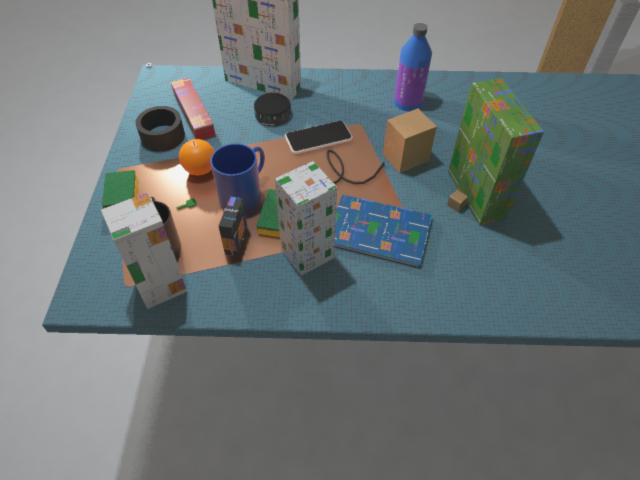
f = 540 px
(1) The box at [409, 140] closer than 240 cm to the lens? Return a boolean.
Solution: True
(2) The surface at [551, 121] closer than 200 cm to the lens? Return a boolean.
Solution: True
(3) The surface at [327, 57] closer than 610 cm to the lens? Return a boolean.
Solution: True
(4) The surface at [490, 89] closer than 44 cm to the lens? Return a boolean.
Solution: False
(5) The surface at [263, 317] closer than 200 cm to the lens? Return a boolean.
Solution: True
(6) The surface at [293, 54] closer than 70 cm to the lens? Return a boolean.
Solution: False
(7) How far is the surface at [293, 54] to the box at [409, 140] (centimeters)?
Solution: 35
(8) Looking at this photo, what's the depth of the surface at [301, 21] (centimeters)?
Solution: 284
